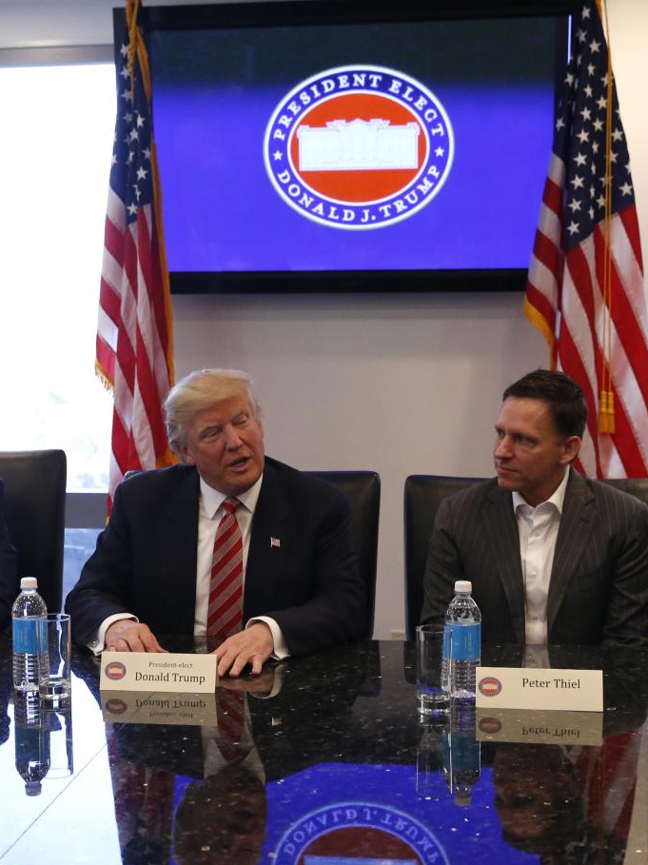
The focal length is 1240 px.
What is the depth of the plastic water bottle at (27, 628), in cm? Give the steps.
Edge pixels: (29, 577), (29, 694)
Actual size ~ 20.0 cm
Size in the image = 694 - 577 = 117 px
Distance = focal length * actual size / size in the image = 1240 * 20.0 / 117 = 212.0 cm
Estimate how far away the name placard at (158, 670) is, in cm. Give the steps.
Edge pixels: (99, 671), (216, 674)
Actual size ~ 20.3 cm
Size in the image = sqrt((216 - 99)**2 + (674 - 671)**2) = 117 px
Distance = focal length * actual size / size in the image = 1240 * 20.3 / 117 = 215.1 cm
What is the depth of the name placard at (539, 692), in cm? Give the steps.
Edge pixels: (476, 687), (603, 691)
Actual size ~ 20.4 cm
Size in the image = sqrt((603 - 476)**2 + (691 - 687)**2) = 127 px
Distance = focal length * actual size / size in the image = 1240 * 20.4 / 127 = 199.2 cm
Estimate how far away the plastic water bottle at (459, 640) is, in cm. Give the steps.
Edge pixels: (461, 579), (461, 700)
Actual size ~ 19.5 cm
Size in the image = 700 - 579 = 121 px
Distance = focal length * actual size / size in the image = 1240 * 19.5 / 121 = 199.8 cm
